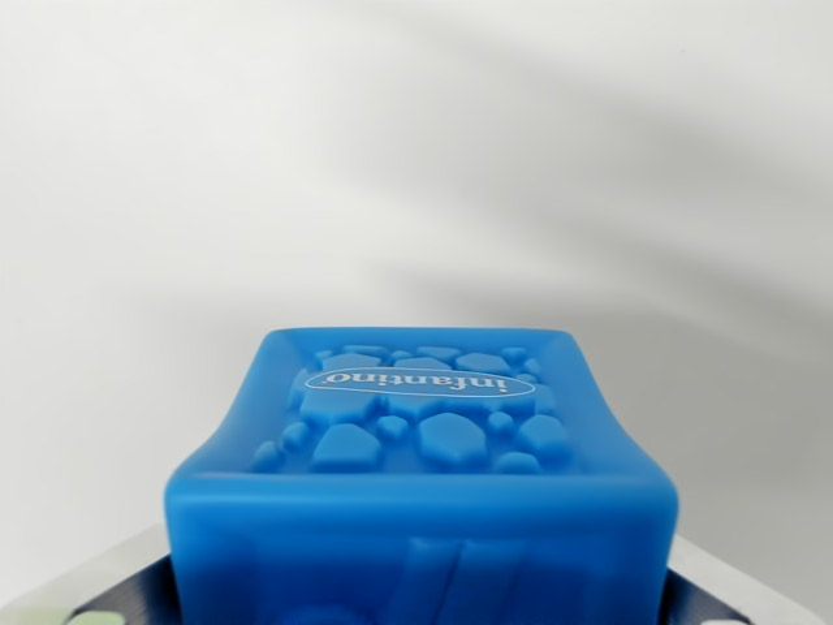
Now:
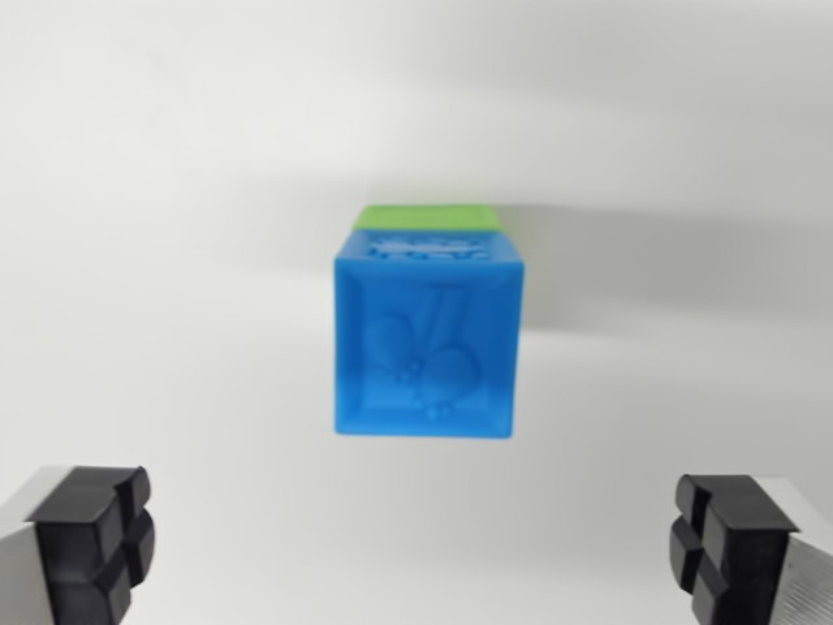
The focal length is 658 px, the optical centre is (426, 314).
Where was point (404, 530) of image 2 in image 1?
[13, 299]
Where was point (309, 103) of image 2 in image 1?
out of view
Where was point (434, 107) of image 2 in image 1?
out of view
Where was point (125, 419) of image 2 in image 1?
out of view
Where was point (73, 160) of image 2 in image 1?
out of view
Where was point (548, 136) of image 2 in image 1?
out of view
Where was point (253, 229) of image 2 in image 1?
out of view
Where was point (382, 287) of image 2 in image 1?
out of view
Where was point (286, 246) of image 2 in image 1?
out of view
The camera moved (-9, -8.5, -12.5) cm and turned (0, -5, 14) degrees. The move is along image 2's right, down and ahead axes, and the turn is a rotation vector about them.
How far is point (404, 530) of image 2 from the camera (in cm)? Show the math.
Same point in image 1: (13, 299)
Lens distortion: small
Without the rotation = (13, 299) rotated by (0, 5, -14) degrees = (97, 388)
Parallax in x = 97 - 404 = -307 px
Pixels from centre = 97 - 426 = -329 px
Depth = (focal length * move right - pixels from centre * move ahead) / parallax = (658 * (-9) - (-329) * (-12.5)) / (-307) = (-5922 - 4112.5) / (-307) = -10034.5 / (-307) = 32.7 cm
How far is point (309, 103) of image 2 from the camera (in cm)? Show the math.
Same point in image 1: out of view, so can't triangulate
Depth by eye ~ 27.1 cm
